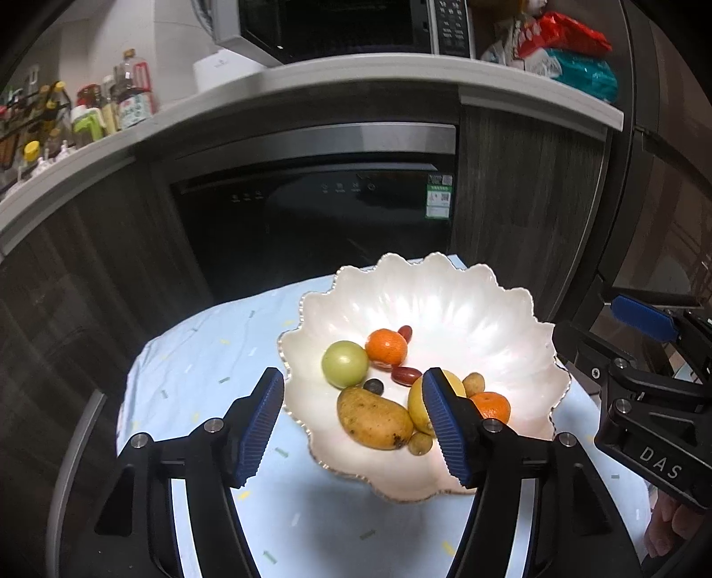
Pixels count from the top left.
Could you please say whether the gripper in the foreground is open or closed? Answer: The gripper is open.
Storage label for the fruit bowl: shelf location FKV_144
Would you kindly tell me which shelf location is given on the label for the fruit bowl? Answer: The shelf location given for the fruit bowl is FKV_144.
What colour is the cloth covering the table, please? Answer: Light blue.
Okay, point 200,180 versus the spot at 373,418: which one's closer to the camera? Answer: The spot at 373,418
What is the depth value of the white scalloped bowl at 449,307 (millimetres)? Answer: Around 330 mm
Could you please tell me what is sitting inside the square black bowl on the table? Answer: The bowl is white and scalloped, holding fruit.
